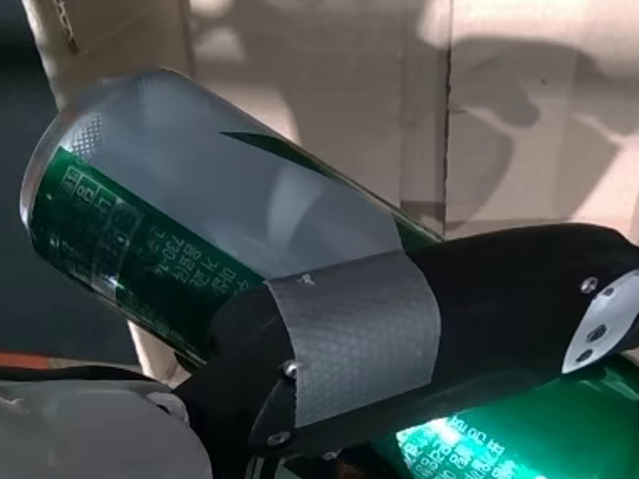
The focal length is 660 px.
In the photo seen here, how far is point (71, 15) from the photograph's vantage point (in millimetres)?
217

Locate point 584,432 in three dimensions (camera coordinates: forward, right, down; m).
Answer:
(0.120, 0.051, 0.037)

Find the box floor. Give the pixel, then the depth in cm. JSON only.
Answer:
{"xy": [505, 52], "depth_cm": 27.5}

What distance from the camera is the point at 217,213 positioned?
13.4 centimetres

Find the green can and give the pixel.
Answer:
(539, 463)

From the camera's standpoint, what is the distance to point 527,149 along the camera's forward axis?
0.979ft

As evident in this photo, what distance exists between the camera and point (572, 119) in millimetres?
286

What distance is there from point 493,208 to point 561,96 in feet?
0.209

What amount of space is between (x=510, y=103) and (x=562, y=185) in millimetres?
49

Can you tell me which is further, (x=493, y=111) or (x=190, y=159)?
(x=493, y=111)

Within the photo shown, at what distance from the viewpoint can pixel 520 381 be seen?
10.7 centimetres

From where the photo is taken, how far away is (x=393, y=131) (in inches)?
12.07

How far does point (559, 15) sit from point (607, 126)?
0.179 feet

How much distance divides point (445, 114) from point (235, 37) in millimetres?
97

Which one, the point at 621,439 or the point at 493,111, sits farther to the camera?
the point at 493,111

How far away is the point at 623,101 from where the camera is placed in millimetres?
277

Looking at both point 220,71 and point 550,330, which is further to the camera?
point 220,71

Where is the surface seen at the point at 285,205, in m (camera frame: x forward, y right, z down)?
(0.136, -0.007, -0.007)

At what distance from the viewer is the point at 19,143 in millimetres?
356
